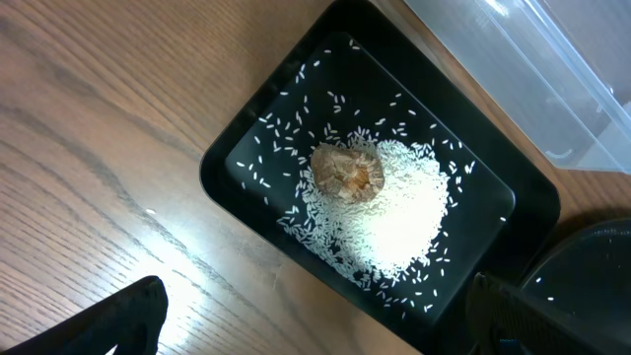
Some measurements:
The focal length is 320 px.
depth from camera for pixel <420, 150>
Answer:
roughly 29.5 centimeters
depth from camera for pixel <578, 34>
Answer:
roughly 33.7 centimeters
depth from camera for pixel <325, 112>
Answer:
roughly 27.5 centimeters
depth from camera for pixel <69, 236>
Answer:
roughly 24.0 centimeters
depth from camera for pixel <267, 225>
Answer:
roughly 26.6 centimeters
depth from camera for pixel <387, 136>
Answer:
roughly 28.8 centimeters
